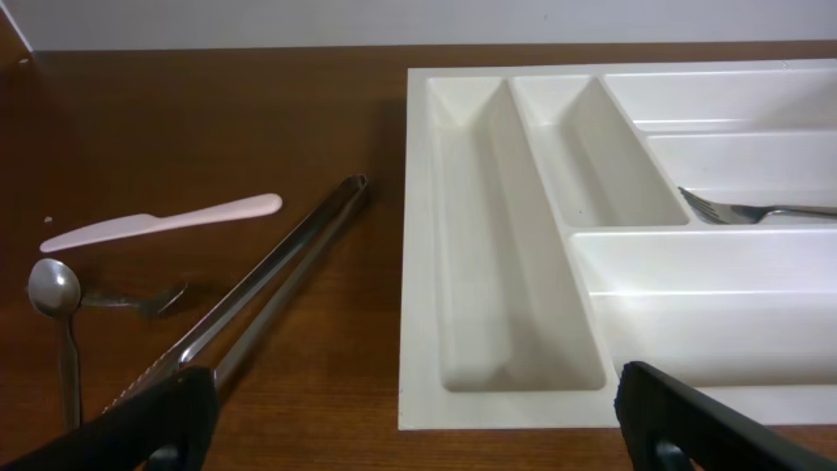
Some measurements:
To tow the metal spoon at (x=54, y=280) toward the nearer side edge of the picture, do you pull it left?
yes

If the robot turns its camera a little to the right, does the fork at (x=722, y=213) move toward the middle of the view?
yes

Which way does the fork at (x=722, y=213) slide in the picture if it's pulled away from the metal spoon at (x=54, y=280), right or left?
right

